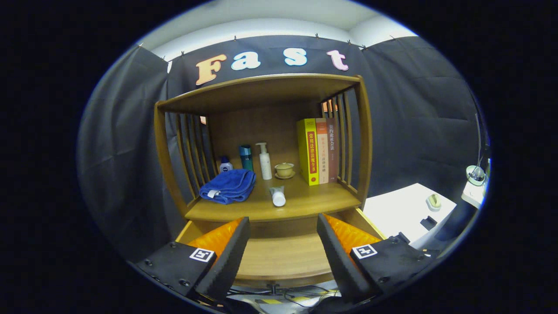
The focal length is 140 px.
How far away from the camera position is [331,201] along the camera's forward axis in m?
0.397

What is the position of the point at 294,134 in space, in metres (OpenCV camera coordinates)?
(0.056, -0.147, 0.646)

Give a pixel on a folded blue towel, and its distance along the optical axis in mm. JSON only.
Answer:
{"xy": [229, 186], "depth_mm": 451}

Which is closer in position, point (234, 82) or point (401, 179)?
point (234, 82)

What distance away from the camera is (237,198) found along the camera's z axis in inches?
17.46

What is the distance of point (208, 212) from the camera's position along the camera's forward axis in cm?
38.0

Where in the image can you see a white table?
[401, 209]

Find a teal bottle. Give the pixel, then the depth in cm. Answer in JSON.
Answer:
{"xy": [246, 157], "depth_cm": 61.6}

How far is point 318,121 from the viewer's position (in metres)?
0.471

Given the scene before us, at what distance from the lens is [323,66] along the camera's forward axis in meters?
0.767

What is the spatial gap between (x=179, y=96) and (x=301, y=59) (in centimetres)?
91.2

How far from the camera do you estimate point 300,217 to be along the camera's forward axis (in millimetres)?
352

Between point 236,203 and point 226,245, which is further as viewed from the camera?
point 236,203

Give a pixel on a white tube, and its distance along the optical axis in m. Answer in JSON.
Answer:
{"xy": [278, 196], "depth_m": 0.400}

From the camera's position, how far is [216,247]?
7.8cm

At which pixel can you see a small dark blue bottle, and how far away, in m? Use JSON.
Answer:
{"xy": [225, 165], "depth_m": 0.625}

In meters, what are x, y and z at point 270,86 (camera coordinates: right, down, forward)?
(-0.030, -0.223, 0.317)

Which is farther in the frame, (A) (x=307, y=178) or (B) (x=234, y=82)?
(A) (x=307, y=178)

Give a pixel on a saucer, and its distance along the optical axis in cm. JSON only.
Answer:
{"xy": [285, 176], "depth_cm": 61.8}

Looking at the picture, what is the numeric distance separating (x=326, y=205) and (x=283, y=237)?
17.2 centimetres

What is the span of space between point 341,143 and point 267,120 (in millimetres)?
343

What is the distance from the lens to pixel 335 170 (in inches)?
20.50

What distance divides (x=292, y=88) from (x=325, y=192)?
38.8cm
